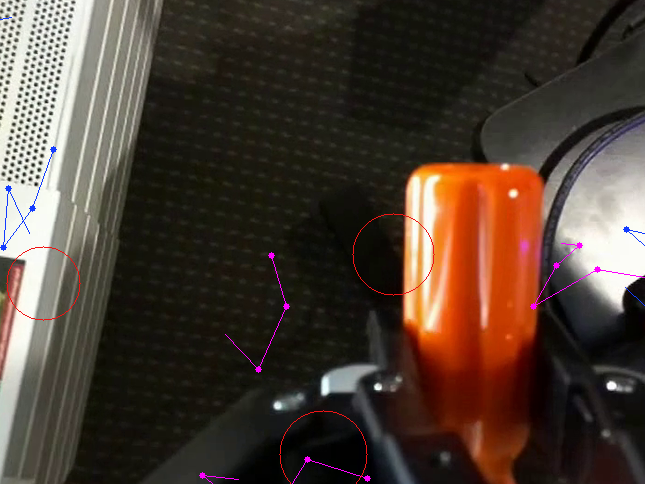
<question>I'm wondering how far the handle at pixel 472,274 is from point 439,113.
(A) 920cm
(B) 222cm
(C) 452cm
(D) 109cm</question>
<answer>D</answer>
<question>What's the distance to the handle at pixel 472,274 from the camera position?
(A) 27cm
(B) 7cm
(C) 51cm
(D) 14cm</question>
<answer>D</answer>
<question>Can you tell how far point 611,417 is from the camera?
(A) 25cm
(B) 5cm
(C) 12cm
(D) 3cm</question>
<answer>C</answer>
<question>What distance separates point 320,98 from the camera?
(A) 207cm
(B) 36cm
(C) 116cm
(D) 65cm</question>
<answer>C</answer>
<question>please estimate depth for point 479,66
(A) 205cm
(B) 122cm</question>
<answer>B</answer>
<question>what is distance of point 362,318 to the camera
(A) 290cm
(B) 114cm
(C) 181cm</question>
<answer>B</answer>
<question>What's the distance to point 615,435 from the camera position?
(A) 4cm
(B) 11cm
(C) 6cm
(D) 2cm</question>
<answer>B</answer>
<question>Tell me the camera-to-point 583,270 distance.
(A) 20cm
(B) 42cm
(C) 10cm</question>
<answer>B</answer>
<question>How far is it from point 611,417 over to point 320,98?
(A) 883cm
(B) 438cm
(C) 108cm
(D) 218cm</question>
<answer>C</answer>
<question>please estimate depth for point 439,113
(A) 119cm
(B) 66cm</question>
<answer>A</answer>
